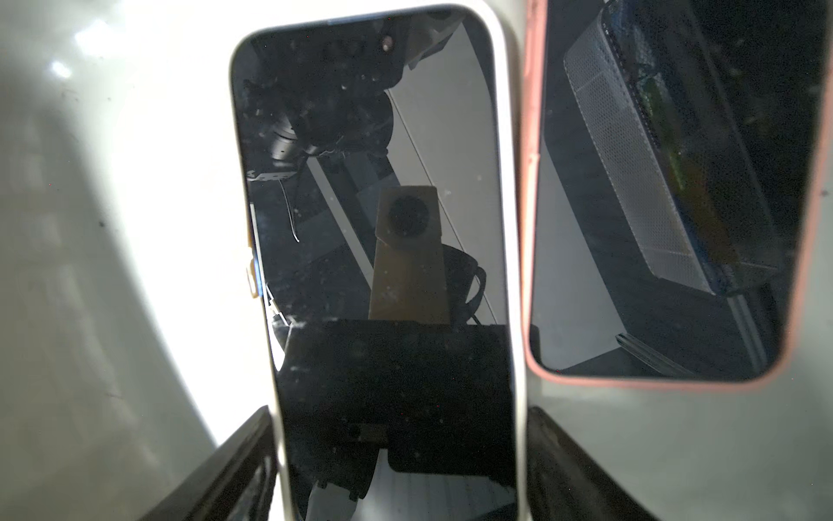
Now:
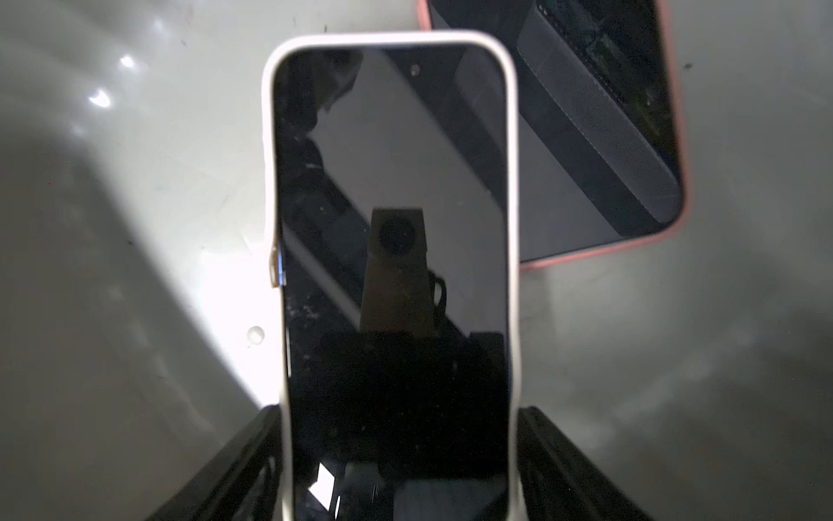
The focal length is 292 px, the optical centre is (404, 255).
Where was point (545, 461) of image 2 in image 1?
on the gripper
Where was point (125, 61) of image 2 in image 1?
out of view
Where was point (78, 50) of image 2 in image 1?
out of view
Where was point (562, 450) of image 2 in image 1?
on the gripper
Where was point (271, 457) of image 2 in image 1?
on the gripper
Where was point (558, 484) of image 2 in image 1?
on the gripper
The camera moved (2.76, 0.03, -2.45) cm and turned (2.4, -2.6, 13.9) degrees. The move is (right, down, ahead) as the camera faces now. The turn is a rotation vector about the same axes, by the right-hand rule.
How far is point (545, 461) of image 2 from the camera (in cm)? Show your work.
Same point in image 1: it moves with the camera, so can't triangulate
Estimated depth ≈ 7.6 cm
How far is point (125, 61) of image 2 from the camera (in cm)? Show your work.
Same point in image 1: out of view, so can't triangulate
Estimated depth ≈ 11.5 cm
